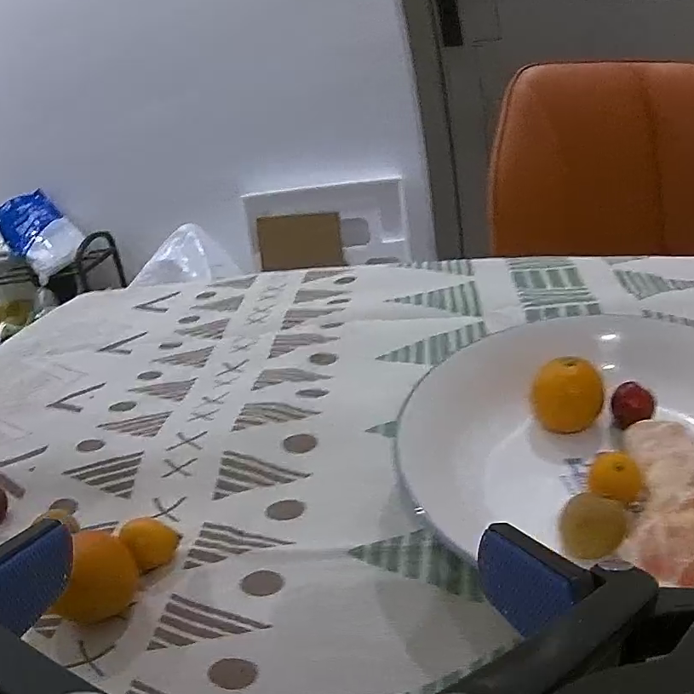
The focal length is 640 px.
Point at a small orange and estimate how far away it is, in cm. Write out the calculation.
Position in the image: (150, 544)
Endpoints: (137, 519), (167, 564)
Apparent size = sqrt((167 - 137)^2 + (564 - 519)^2) = 54 px
Real size: about 2.4 cm
Depth = focal length * real size / apparent size = 640 * 2.4 / 54 = 28.4 cm
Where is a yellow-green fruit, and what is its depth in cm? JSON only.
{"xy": [593, 524], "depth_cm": 21.2}
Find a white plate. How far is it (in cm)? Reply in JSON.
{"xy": [459, 459], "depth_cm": 27.7}
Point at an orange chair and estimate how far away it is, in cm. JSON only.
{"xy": [659, 165], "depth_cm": 64.9}
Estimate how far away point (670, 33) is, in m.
1.214
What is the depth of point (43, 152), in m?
1.896
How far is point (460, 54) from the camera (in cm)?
142.8
